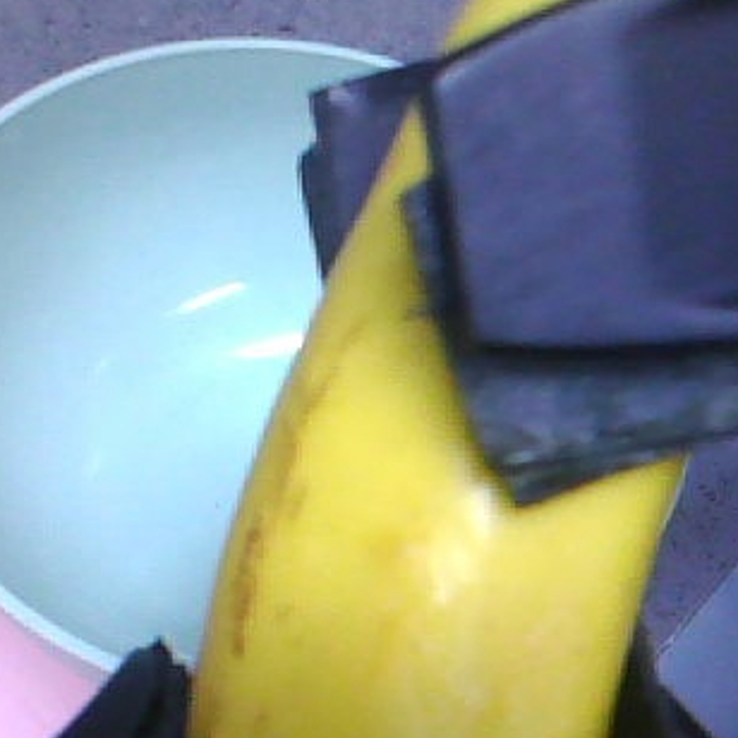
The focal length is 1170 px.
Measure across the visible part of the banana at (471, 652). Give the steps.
Real size ≈ 3.6 cm
Opposite edges: (213, 602), (617, 681)
Size in pixels = √((617 − 213)² + (681 − 602)²) = 412 px
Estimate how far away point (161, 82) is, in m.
0.324
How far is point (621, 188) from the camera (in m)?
0.087
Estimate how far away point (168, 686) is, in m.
0.114
